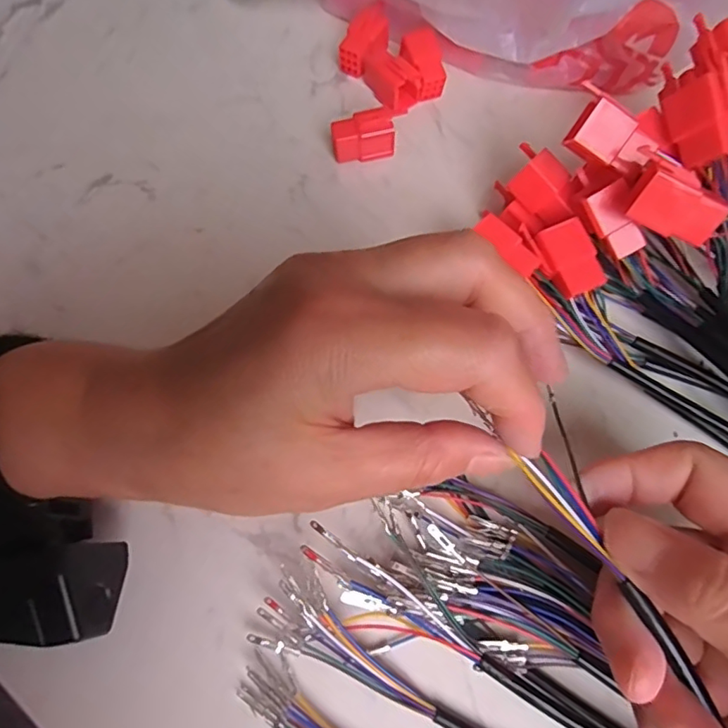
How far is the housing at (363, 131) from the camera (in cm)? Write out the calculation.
Edges: (330, 133), (395, 133)
True size ≈ 3.3 cm
Size in the image = 395 - 330 = 65 px
Focal length ≈ 530 px
Distance = focal length * true size / size in the image = 530 * 3.3 / 65 = 26.9 cm
